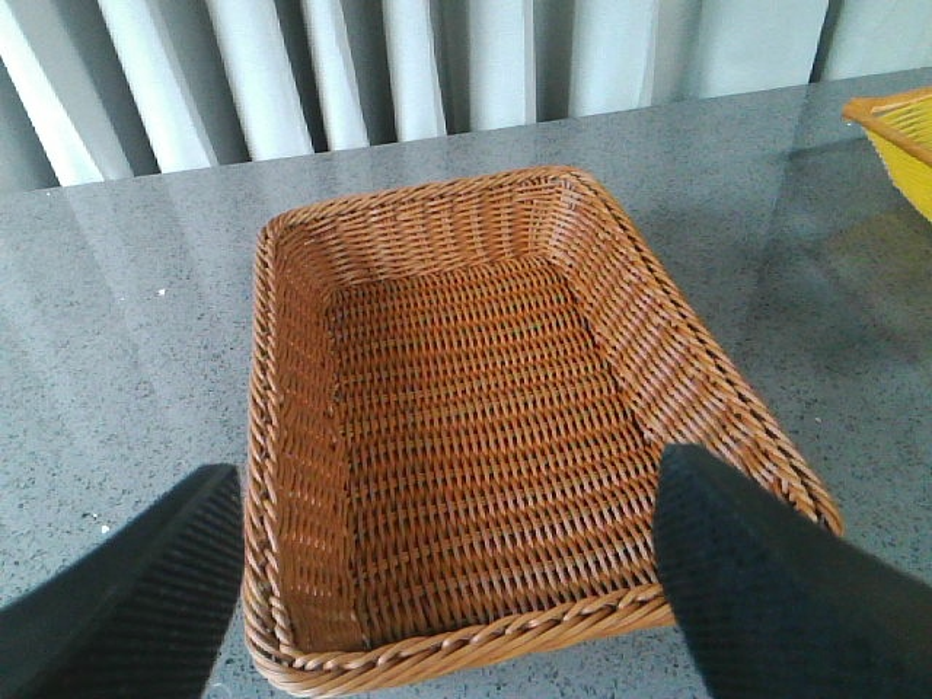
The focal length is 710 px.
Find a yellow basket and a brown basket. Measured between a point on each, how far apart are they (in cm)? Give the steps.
Yellow basket: at (897, 120), depth ≈ 58.5 cm
Brown basket: at (481, 363), depth ≈ 45.2 cm
Difference across the image ≈ 39.0 cm
Depth difference = 58.5 - 45.2 = 13.3 cm
Straight-line distance = sqrt(difference across the image^2 + depth difference^2) = sqrt(39.0^2 + 13.3^2) = 41.2 cm
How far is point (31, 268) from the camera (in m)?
0.583
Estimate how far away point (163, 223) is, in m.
0.626
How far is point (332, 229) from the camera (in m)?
0.508
